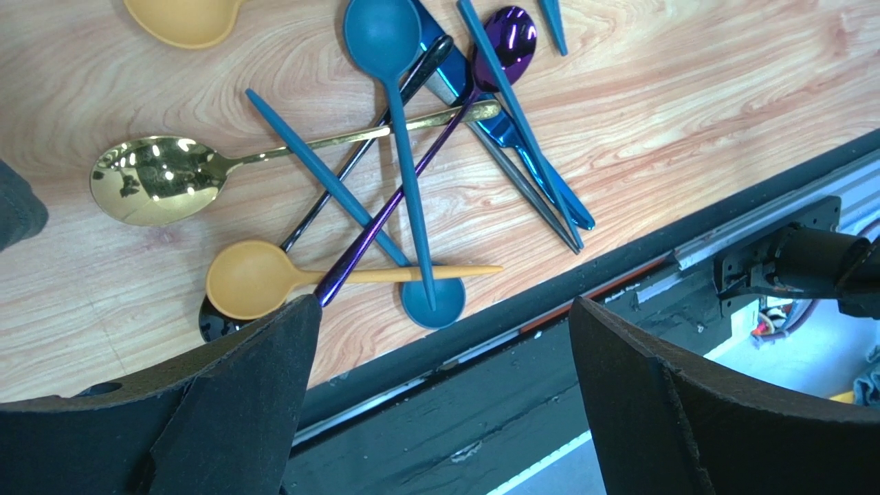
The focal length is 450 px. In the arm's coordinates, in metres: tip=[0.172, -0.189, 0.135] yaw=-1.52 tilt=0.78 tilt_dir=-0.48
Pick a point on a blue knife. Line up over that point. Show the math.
Blue knife: at (499, 128)
Spot straight below the gripper: (356, 244)
Error right in the picture ~ 0.098 m
Error up in the picture ~ 0.065 m
Picture right, in the arm's axes = (cos(yaw), sin(yaw)) = (cos(-1.52), sin(-1.52)) = (0.051, -0.999)
Picture up, in the arm's axes = (-sin(yaw), cos(yaw)) = (0.999, 0.051)
Move = error right * picture right + error up * picture up = 0.098 * (0.051, -0.999) + 0.065 * (0.999, 0.051) = (0.070, -0.095) m
New position = tip + move = (0.172, -0.189) + (0.070, -0.095) = (0.242, -0.284) m
Distance to move = sqrt(0.070**2 + (-0.095)**2) = 0.118 m
Already lined up (within 0.02 m)? 0.118 >= 0.02, so no
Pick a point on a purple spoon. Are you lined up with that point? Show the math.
Purple spoon: at (511, 29)
Spot straight below the gripper: (356, 244)
Error right in the picture ~ 0.096 m
Error up in the picture ~ 0.120 m
Picture right, in the arm's axes = (cos(yaw), sin(yaw)) = (cos(-1.52), sin(-1.52)) = (0.051, -0.999)
Picture up, in the arm's axes = (-sin(yaw), cos(yaw)) = (0.999, 0.051)
Move = error right * picture right + error up * picture up = 0.096 * (0.051, -0.999) + 0.120 * (0.999, 0.051) = (0.125, -0.090) m
New position = tip + move = (0.172, -0.189) + (0.125, -0.090) = (0.297, -0.279) m
Distance to move = sqrt(0.125**2 + (-0.090)**2) = 0.154 m
Lined up (within 0.02 m)? 0.154 >= 0.02, so no
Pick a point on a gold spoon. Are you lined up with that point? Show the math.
Gold spoon: at (160, 174)
Spot straight below the gripper: (356, 244)
Error right in the picture ~ -0.087 m
Error up in the picture ~ 0.041 m
Picture right, in the arm's axes = (cos(yaw), sin(yaw)) = (cos(-1.52), sin(-1.52)) = (0.051, -0.999)
Picture up, in the arm's axes = (-sin(yaw), cos(yaw)) = (0.999, 0.051)
Move = error right * picture right + error up * picture up = -0.087 * (0.051, -0.999) + 0.041 * (0.999, 0.051) = (0.037, 0.089) m
New position = tip + move = (0.172, -0.189) + (0.037, 0.089) = (0.209, -0.100) m
Distance to move = sqrt(0.037**2 + 0.089**2) = 0.096 m
Lined up (within 0.02 m)? 0.096 >= 0.02, so no
